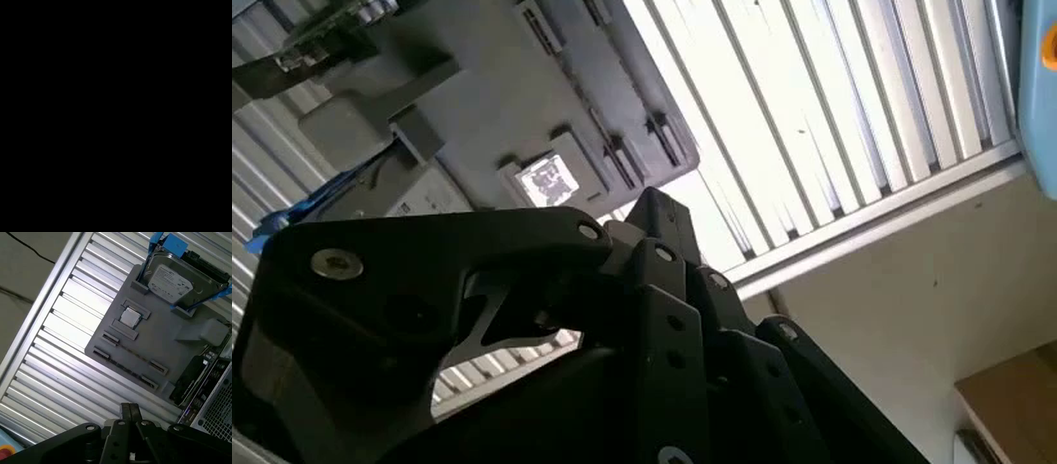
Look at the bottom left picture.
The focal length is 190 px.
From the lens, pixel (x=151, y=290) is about 36.1 centimetres away.
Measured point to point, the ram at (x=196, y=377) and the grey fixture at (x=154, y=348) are 9.8 centimetres apart.
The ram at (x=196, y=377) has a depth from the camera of 31.1 centimetres.
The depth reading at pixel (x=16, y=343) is 38.2 centimetres.
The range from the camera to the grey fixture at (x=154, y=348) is 37.9 centimetres.
